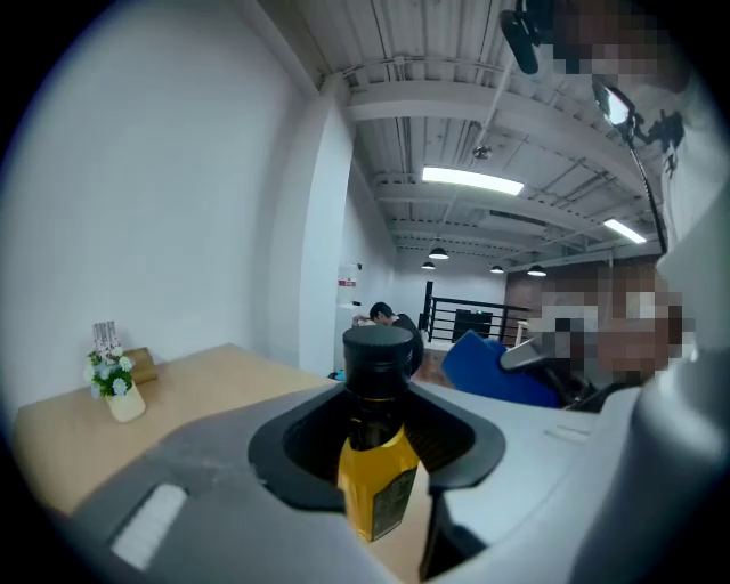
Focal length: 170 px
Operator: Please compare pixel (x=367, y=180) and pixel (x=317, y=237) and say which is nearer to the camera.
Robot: Pixel (x=317, y=237), I think.
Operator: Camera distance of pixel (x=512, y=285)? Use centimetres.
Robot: The camera is 472 centimeters from pixel (x=512, y=285).
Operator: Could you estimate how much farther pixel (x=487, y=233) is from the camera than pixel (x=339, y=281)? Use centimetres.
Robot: Depth difference is 204 centimeters.
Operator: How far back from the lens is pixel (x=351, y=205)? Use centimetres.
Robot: It's 217 centimeters away.
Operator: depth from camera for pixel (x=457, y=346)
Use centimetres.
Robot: That's 19 centimeters.
